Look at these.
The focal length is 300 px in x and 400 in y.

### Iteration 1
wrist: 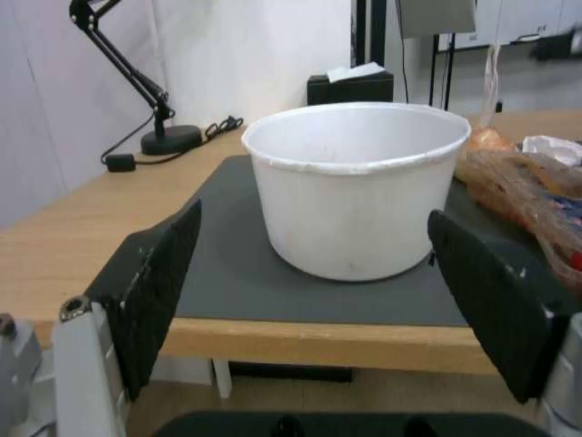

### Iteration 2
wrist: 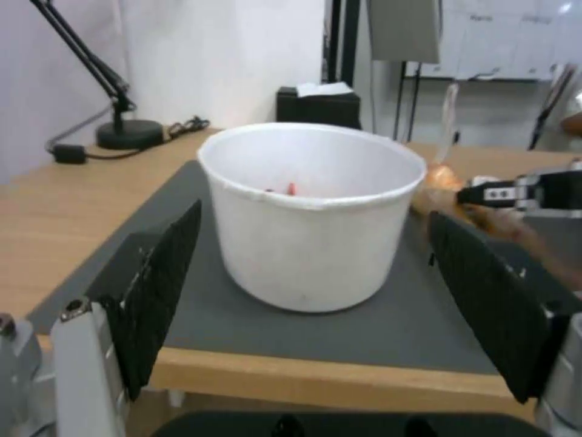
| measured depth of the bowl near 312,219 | 21.7cm |
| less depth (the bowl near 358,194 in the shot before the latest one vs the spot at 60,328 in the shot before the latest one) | the spot at 60,328 in the shot before the latest one |
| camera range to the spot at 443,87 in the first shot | 264.2cm |
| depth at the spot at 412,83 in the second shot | 267.6cm |
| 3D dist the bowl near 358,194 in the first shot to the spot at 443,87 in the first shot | 289.6cm |
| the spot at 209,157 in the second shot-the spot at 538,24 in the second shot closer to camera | the spot at 209,157 in the second shot |
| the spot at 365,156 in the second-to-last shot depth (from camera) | 41.0cm |
